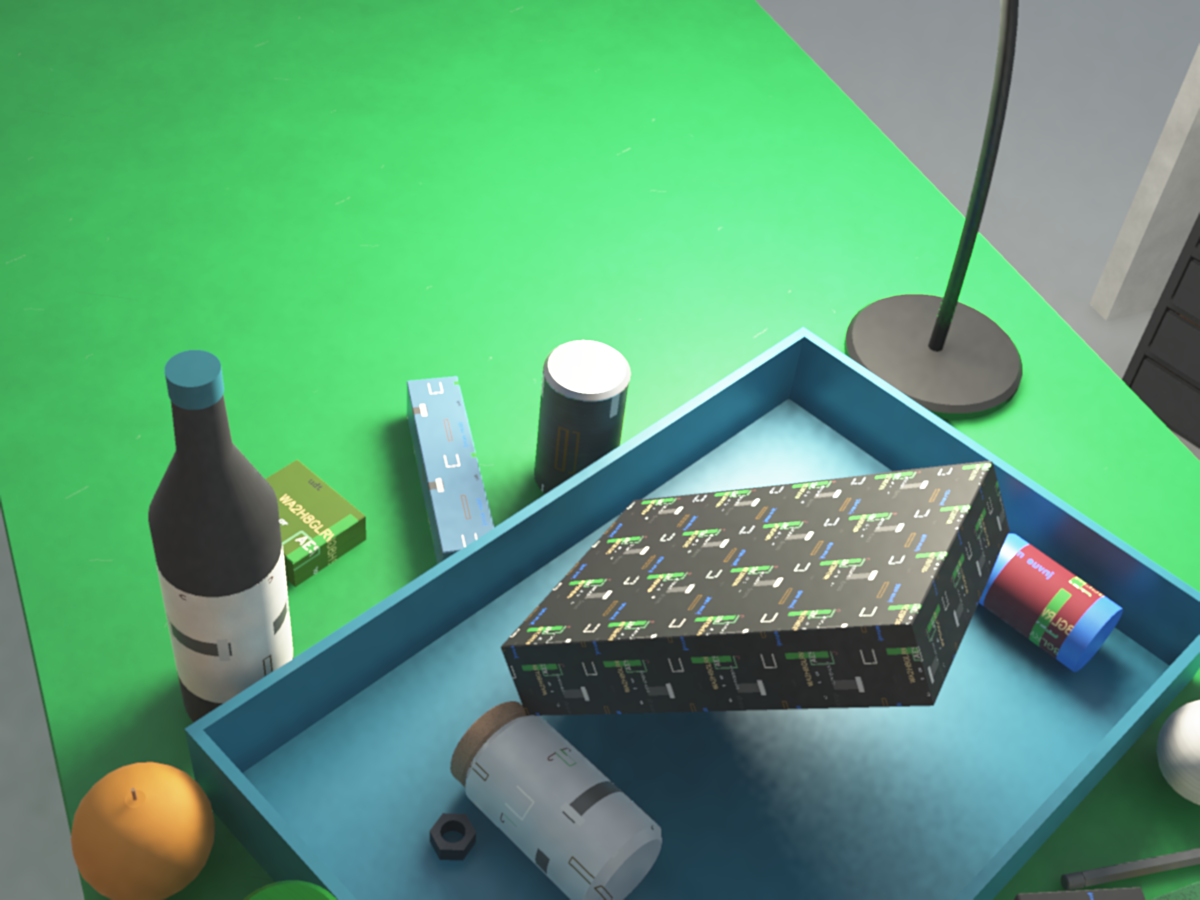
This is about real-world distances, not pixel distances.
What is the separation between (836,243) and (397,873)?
78.3cm

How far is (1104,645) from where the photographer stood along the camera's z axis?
1103mm

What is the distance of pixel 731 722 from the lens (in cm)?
102.4

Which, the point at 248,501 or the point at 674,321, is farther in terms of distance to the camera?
the point at 674,321

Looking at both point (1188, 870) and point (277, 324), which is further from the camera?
point (277, 324)

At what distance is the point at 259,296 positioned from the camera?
1.302m

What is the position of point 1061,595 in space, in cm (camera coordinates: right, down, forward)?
(33.4, 10.5, 106.0)

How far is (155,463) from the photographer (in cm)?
115.1

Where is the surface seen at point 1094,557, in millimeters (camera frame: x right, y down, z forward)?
(371, 81, 1099)

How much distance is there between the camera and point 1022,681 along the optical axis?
107.2cm

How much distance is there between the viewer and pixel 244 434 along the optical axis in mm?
1181

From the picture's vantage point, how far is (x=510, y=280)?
1.349 m

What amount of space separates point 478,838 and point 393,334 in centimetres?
49.9

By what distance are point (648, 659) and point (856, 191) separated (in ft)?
2.525

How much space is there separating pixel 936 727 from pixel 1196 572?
28.9cm

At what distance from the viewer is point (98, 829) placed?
851mm

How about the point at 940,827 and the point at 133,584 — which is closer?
the point at 940,827
